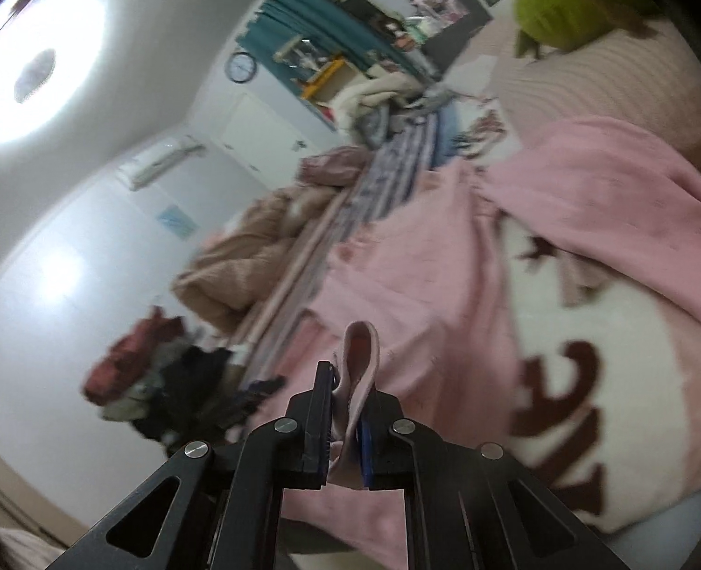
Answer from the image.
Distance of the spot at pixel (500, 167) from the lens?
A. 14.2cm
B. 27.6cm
B
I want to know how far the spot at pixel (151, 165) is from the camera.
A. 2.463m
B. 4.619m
A
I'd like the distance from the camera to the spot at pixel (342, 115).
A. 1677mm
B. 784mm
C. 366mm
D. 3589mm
A
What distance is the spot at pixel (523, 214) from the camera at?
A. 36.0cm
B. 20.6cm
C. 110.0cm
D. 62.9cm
B
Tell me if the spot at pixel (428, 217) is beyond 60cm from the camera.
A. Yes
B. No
B
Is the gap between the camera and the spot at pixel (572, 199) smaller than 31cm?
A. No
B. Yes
B
